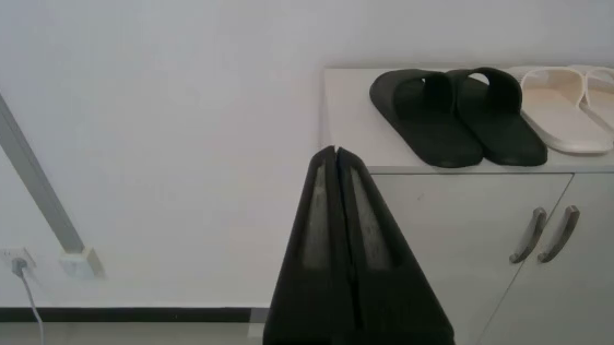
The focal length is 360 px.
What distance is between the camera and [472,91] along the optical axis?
1.221 ft

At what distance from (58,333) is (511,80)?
97.8 cm

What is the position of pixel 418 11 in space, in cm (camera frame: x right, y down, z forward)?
(14.0, -20.2, 44.1)

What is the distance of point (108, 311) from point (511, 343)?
77.9 centimetres

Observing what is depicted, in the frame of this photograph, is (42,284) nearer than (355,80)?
No

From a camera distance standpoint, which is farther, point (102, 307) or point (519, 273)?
point (102, 307)

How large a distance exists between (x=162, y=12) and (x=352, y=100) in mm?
259

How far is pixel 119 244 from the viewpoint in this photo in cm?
65.3

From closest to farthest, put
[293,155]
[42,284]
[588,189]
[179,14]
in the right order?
[588,189] < [179,14] < [293,155] < [42,284]

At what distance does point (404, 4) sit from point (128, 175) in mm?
476

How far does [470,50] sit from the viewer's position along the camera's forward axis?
47.2 centimetres

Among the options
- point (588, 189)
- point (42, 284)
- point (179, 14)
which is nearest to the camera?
point (588, 189)

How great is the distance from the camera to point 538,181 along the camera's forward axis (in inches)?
11.88

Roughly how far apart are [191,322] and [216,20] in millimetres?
659

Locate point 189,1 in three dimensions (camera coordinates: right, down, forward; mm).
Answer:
(-141, -206, 423)

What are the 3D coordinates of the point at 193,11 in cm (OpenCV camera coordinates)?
(-13.8, -19.6, 42.9)

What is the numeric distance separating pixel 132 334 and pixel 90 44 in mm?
628

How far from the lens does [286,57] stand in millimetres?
465

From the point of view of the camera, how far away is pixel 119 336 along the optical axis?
771 millimetres

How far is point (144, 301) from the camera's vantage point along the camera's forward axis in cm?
76.2

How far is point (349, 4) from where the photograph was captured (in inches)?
17.02

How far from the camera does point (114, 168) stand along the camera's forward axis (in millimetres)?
554

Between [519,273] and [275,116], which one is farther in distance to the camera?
[275,116]
